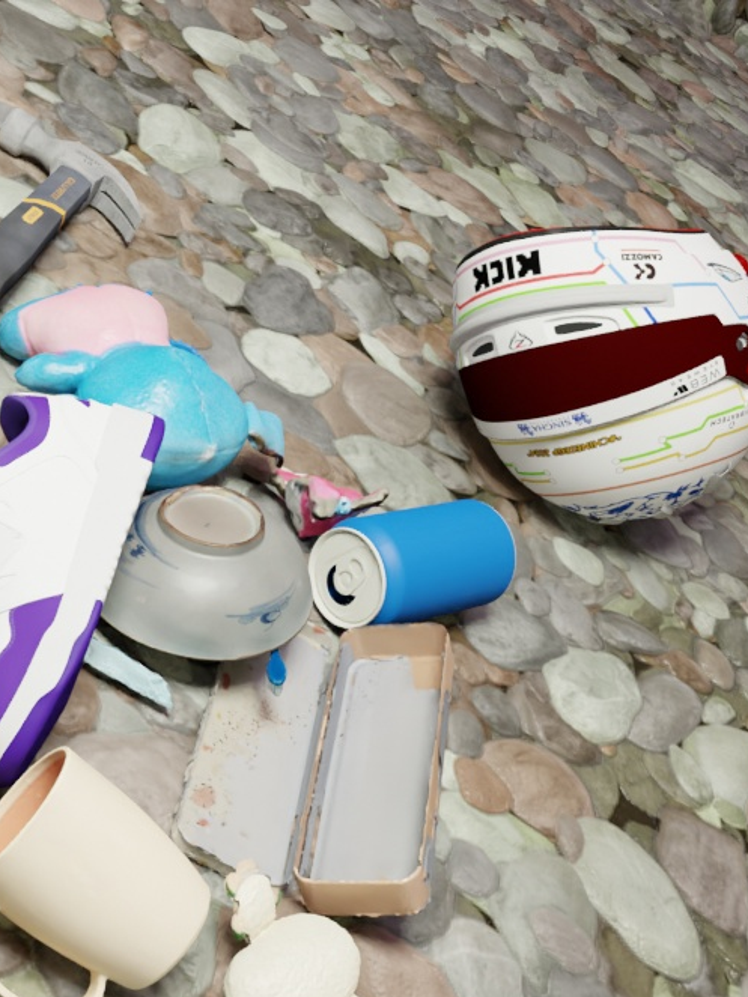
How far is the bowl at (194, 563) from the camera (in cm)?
85.9
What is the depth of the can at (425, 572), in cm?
96.9
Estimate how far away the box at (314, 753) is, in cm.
83.3
